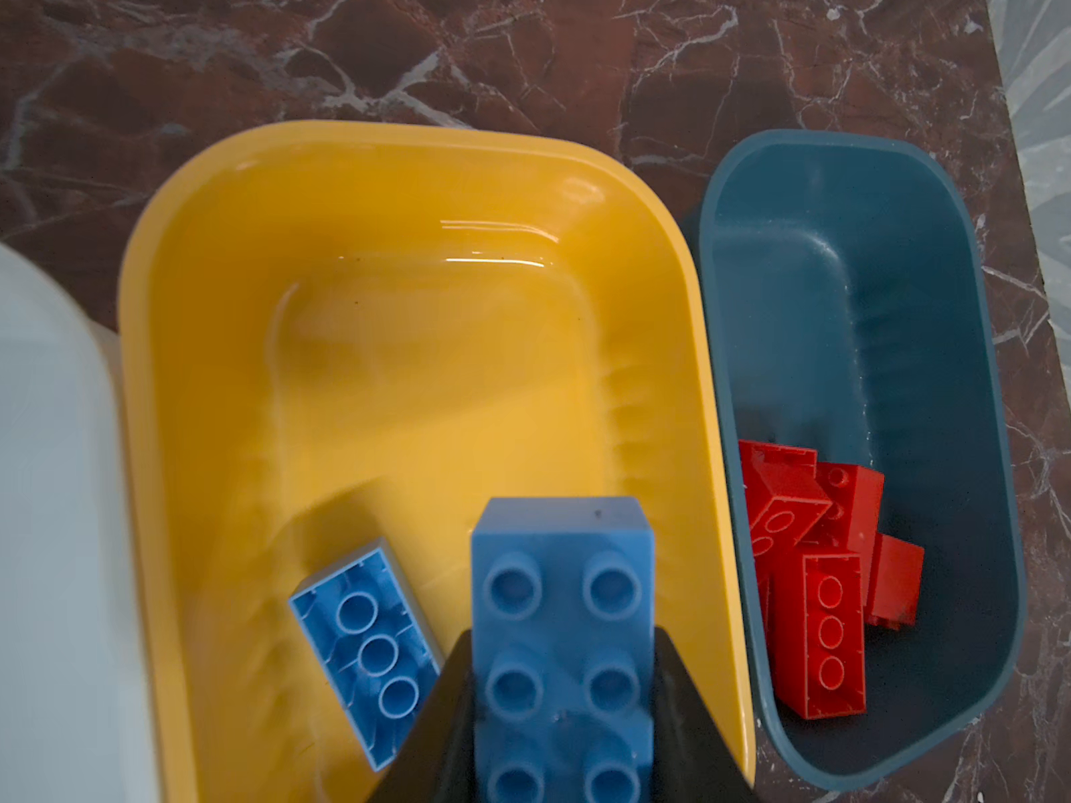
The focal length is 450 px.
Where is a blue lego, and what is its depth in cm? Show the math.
Position in the image: (561, 556)
Opposite edges: (472, 650), (653, 650)
Apparent size = 653 - 472 = 181 px
Actual size: about 2.9 cm
Distance from the camera = focal length * actual size / apparent size = 450 * 2.9 / 181 = 7.2 cm
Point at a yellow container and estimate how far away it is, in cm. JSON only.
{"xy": [414, 332], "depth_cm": 18.5}
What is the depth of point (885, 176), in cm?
21.7
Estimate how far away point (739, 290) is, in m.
0.245
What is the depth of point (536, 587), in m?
0.070
